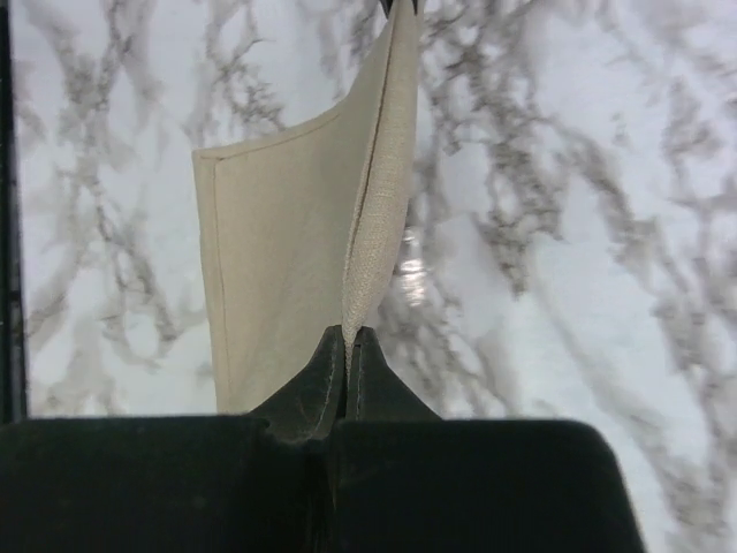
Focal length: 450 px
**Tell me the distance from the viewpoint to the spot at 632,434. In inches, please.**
It's 12.4 inches away.

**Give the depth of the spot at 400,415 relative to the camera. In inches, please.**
It's about 3.1 inches away.

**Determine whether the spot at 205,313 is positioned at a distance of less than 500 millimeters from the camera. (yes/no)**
yes

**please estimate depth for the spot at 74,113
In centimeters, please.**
That's 37.4 centimeters.

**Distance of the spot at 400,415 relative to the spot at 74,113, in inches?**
Somewhere around 16.6 inches.

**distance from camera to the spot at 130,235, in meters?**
Estimated at 0.355 meters.

